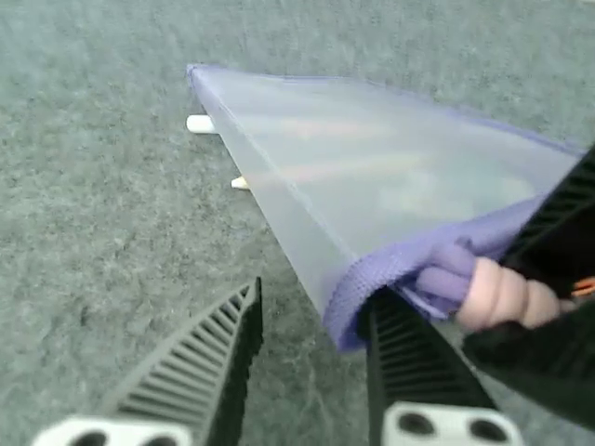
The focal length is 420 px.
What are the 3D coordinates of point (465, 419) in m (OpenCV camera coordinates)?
(0.030, 0.034, 0.073)

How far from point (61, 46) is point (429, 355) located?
0.322 m

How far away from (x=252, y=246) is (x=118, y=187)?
84 mm

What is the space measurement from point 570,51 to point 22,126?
0.490 meters

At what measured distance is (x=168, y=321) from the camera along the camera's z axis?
20.0 centimetres

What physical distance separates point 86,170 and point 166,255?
7.4 cm

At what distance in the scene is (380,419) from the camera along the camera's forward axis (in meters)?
0.081

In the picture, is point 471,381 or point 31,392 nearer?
point 471,381

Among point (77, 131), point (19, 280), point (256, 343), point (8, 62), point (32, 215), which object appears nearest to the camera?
point (256, 343)

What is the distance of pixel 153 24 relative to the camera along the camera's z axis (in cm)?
33.0

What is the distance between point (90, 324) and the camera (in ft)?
0.637

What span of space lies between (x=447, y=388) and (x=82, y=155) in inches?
9.35

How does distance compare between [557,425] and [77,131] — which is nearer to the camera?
[557,425]

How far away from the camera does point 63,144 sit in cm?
24.9

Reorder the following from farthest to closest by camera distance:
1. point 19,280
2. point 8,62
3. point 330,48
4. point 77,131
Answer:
1. point 330,48
2. point 8,62
3. point 77,131
4. point 19,280

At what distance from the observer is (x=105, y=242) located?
0.717 feet

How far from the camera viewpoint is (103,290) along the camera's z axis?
0.669 ft

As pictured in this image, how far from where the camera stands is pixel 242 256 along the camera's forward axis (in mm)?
228

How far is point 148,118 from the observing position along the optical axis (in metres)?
0.273

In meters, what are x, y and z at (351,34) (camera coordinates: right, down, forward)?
(0.049, -0.166, 0.372)

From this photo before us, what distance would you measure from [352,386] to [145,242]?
128mm

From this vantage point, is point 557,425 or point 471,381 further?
point 557,425

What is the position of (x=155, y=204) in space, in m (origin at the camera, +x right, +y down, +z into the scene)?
(-0.079, -0.010, 0.237)
